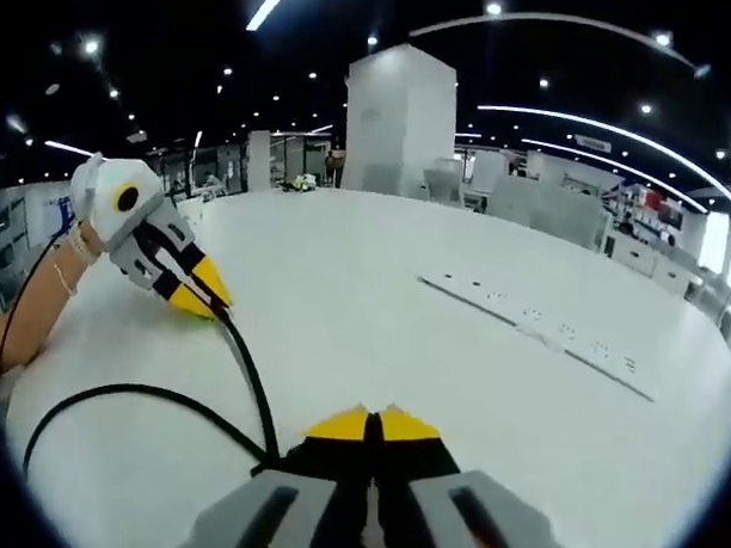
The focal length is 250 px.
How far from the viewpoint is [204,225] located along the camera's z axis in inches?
23.67

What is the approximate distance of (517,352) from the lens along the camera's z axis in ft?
0.534

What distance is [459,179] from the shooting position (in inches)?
82.31

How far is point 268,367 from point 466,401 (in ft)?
0.420

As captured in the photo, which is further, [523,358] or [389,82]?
[389,82]

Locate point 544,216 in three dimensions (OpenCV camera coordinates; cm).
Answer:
(60.9, -20.8, 69.0)

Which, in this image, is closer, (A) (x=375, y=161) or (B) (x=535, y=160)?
(A) (x=375, y=161)

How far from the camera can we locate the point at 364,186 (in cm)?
302.3

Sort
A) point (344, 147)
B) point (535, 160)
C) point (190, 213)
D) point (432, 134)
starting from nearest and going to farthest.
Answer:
point (190, 213), point (432, 134), point (344, 147), point (535, 160)

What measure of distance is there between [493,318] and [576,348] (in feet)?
0.291

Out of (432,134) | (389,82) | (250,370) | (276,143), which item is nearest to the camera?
(250,370)

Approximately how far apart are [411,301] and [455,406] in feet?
0.404

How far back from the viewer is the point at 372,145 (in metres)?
2.756

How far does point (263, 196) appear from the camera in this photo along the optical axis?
117.0 cm

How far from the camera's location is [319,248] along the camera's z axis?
37.6cm

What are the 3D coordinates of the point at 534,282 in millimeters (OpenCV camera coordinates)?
(227, 8, 284)

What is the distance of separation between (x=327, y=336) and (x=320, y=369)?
1.43 inches

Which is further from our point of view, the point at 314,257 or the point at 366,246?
the point at 366,246

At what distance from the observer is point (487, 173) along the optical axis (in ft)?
6.369

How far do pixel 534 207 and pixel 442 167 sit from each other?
175.3 centimetres

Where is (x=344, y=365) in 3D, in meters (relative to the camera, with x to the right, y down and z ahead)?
(-0.014, 0.060, 0.156)

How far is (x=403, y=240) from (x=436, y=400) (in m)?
0.327

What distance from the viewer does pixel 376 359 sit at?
162mm
